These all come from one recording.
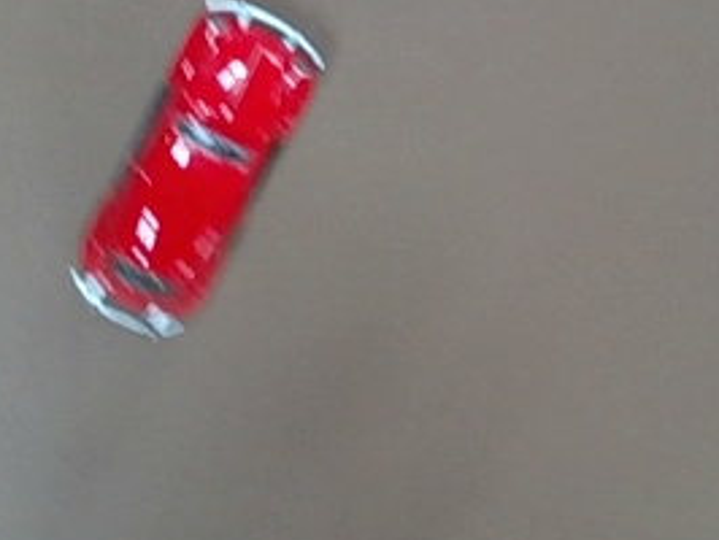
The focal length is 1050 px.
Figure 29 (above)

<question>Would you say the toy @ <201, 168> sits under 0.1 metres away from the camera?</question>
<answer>No.</answer>
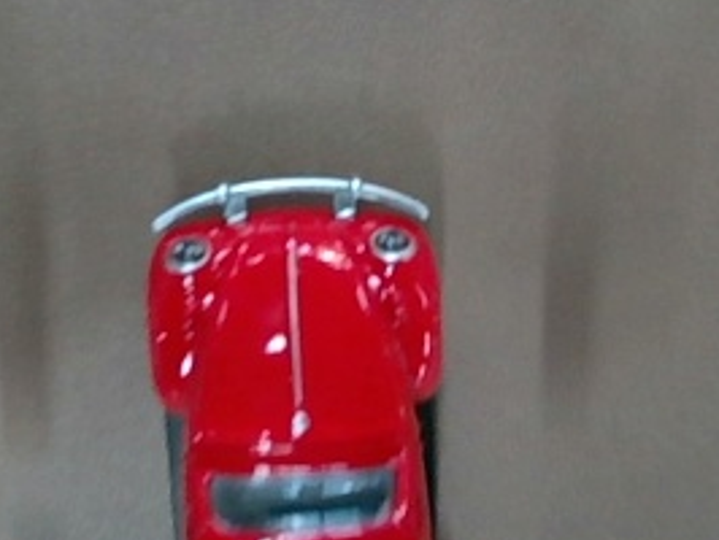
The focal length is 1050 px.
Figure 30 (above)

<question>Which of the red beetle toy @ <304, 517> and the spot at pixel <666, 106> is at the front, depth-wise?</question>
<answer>red beetle toy @ <304, 517></answer>
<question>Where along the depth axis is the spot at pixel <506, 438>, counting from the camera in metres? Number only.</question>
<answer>0.183</answer>
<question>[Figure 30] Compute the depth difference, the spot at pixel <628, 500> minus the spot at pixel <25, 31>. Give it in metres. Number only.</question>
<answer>0.027</answer>
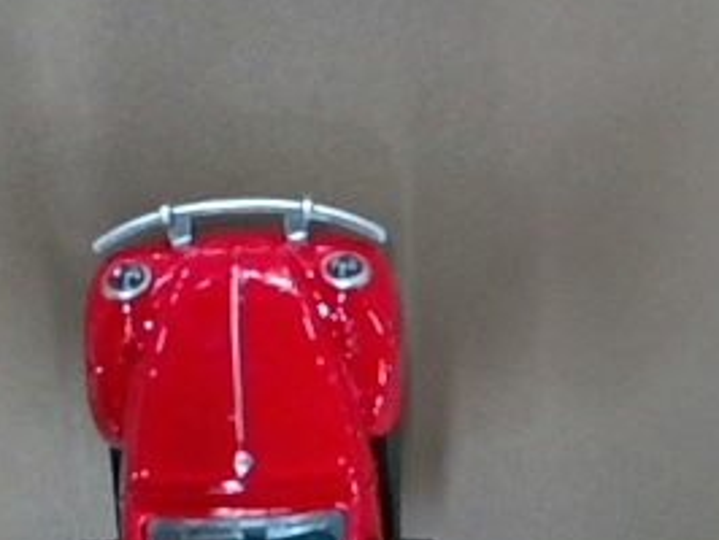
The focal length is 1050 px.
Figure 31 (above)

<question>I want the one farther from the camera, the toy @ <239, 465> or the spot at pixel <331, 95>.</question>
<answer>spot at pixel <331, 95></answer>
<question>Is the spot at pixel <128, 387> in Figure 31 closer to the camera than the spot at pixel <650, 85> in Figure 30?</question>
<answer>Yes.</answer>
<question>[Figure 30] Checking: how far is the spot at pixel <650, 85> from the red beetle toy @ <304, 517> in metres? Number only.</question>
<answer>0.088</answer>
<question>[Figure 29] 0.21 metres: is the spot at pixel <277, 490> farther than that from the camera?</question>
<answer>Yes.</answer>
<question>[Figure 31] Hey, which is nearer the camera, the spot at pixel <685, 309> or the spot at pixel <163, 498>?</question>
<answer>spot at pixel <163, 498></answer>
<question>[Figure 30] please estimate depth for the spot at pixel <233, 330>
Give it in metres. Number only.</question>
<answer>0.149</answer>
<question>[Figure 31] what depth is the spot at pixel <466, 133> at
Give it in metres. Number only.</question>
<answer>0.161</answer>
